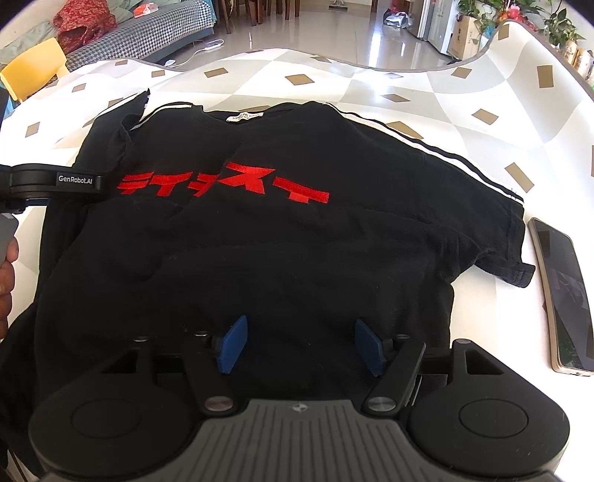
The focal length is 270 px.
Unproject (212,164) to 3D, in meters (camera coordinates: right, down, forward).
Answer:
(-0.082, -0.087, 0.243)

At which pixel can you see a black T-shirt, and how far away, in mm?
(297, 252), 190 mm

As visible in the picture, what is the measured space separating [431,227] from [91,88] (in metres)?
0.893

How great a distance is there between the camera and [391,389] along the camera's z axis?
0.062 meters

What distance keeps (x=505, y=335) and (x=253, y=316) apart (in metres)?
0.181

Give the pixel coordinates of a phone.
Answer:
(564, 297)

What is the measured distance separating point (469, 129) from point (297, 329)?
1.257 ft

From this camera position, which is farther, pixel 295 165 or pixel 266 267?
pixel 295 165

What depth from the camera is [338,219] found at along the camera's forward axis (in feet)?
0.676

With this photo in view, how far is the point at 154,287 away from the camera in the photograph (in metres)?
0.175

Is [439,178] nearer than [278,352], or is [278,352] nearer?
[278,352]

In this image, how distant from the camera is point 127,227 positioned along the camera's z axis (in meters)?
0.203

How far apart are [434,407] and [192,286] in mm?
162

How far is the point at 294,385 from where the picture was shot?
0.142 meters

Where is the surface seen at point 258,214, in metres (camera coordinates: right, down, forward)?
(-0.031, -0.033, 0.208)

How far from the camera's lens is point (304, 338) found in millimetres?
157

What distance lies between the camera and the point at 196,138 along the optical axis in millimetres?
267

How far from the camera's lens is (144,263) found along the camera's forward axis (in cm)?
18.4

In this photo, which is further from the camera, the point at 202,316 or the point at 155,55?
the point at 155,55
